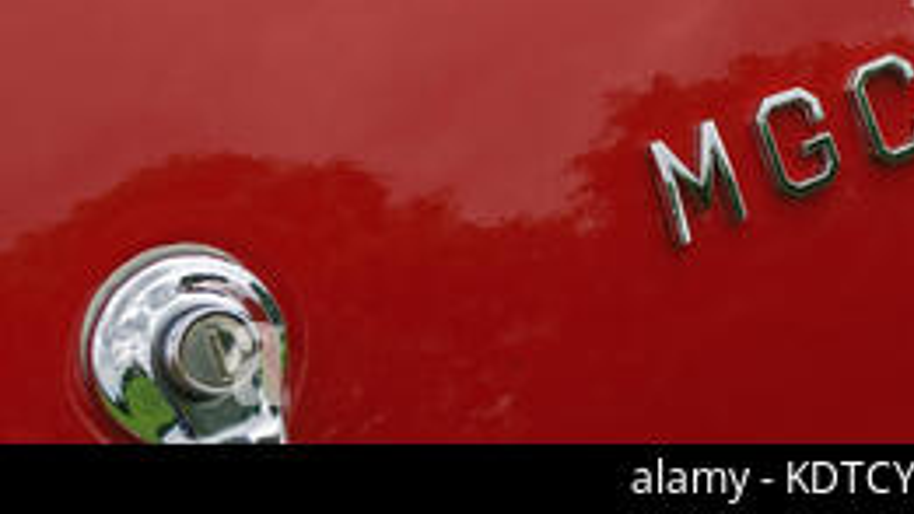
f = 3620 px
1. check: width of the round chrome fixture at pixel 187,351 < 7.3 centimetres? Answer yes or no.
Yes
2. please estimate depth for the round chrome fixture at pixel 187,351
Answer in cm.
75.4 centimetres
